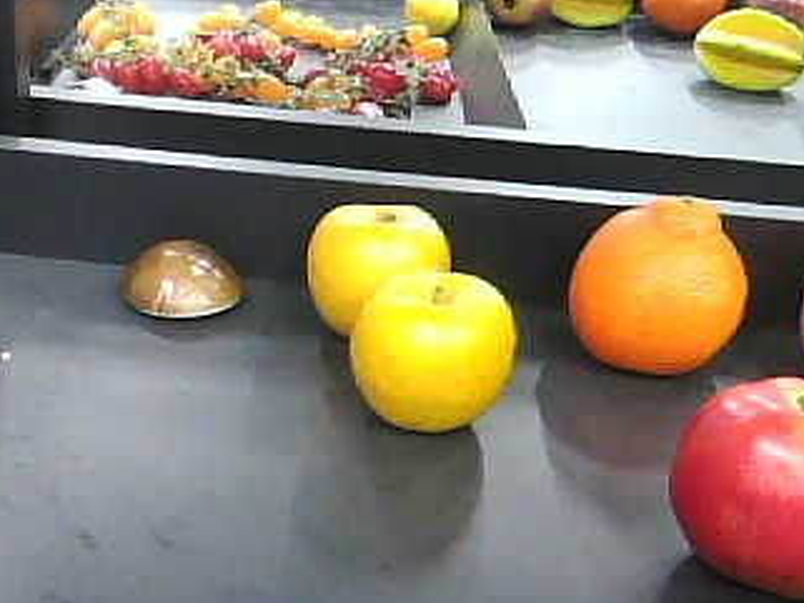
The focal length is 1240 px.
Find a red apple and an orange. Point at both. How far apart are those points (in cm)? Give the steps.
Red apple: pixel (792, 479), depth ≈ 49.9 cm
Orange: pixel (659, 273), depth ≈ 67.5 cm
Offset across the image ≈ 11.2 cm
Depth offset = 67.5 − 49.9 = 17.6 cm
Total distance = √(offset across the image² + depth offset²) = √(11.2² + 17.6²) = 20.9 cm
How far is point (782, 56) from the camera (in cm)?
122.9
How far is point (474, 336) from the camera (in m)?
0.607
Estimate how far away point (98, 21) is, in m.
1.218
